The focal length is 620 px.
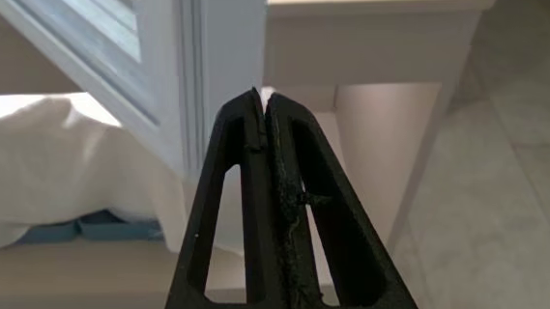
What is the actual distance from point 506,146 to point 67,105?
45.45 inches

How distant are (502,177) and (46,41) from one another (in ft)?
4.311

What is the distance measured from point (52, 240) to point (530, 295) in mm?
967

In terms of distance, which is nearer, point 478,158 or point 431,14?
point 431,14

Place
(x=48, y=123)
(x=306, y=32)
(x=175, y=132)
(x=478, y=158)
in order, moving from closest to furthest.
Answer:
(x=175, y=132) < (x=306, y=32) < (x=48, y=123) < (x=478, y=158)

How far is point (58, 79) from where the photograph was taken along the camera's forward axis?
55.2 cm

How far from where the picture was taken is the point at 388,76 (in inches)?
23.43

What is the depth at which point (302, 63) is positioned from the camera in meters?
0.569

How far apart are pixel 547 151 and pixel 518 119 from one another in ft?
0.357

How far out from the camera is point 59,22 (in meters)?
0.392

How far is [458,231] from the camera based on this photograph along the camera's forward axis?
142.6cm

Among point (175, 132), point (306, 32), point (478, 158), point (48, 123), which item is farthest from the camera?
point (478, 158)

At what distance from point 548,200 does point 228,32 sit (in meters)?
1.372

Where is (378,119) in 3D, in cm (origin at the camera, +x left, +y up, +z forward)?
(-13.1, 4.6, 83.7)

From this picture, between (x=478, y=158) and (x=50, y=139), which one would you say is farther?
(x=478, y=158)

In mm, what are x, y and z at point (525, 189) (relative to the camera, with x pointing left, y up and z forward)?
(-567, -81, 1507)

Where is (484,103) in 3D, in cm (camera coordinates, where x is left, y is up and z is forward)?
(-52.8, 13.0, 166.6)

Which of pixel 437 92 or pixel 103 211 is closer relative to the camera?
pixel 437 92

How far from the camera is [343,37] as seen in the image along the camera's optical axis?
0.551 metres

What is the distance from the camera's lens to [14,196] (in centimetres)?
81.5

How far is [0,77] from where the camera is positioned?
542mm

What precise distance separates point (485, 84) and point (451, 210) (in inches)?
16.96

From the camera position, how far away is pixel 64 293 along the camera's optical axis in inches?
34.03
